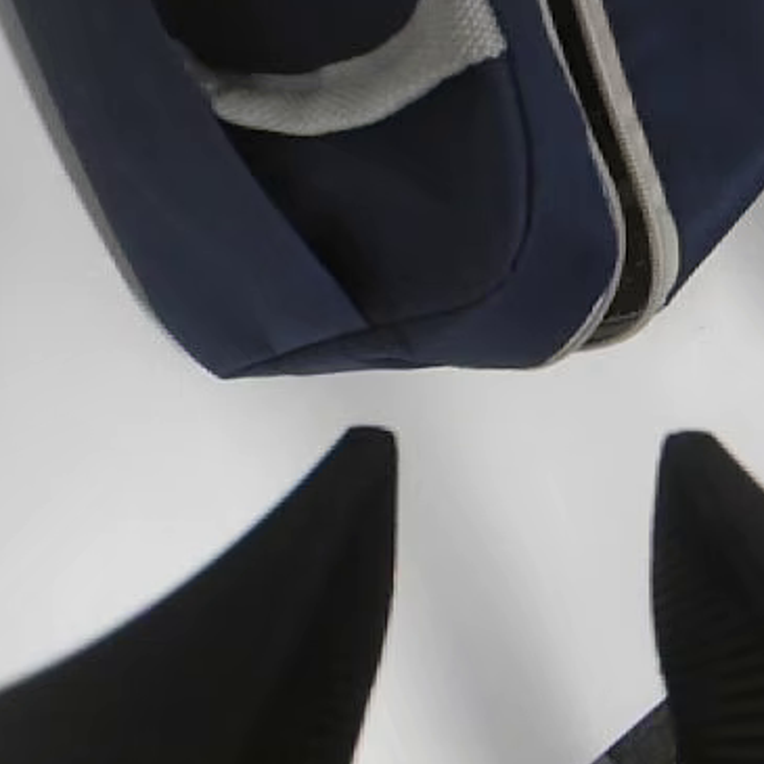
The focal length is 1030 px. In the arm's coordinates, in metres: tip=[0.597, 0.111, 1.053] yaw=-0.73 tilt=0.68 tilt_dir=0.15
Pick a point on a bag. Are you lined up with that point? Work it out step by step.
Bag: pixel (423, 84)
Going straight down, the gripper lands at: (156, 457)
Error right in the picture: about 0.012 m
Error up in the picture: about 0.079 m
Picture right, in the arm's axes = (cos(yaw), sin(yaw)) = (cos(-0.73), sin(-0.73)) = (0.745, -0.667)
Picture up, in the arm's axes = (-sin(yaw), cos(yaw)) = (0.667, 0.745)
Move = error right * picture right + error up * picture up = 0.012 * (0.745, -0.667) + 0.079 * (0.667, 0.745) = (0.062, 0.051) m
Target = tip + move = (0.597, 0.111) + (0.062, 0.051) = (0.659, 0.162) m
Length of the move = sqrt(0.062^2 + 0.051^2) = 0.080 m
Lined up (within 0.02 m)? 0.080 >= 0.02, so no
